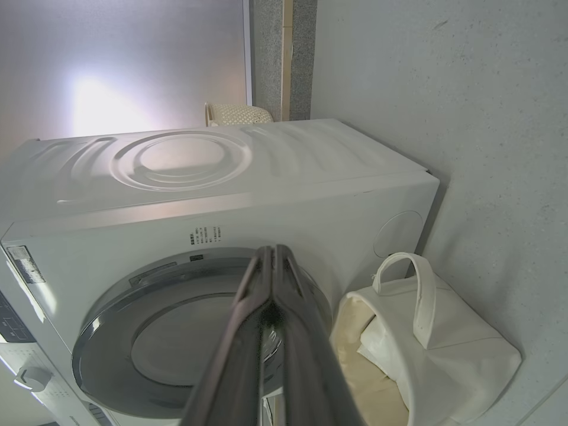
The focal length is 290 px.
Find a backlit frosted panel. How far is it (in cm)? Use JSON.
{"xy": [74, 71], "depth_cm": 98.5}
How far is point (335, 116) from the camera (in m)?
0.841
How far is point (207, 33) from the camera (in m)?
1.059
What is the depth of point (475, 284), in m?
0.494
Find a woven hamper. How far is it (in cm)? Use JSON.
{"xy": [236, 113], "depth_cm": 97.0}
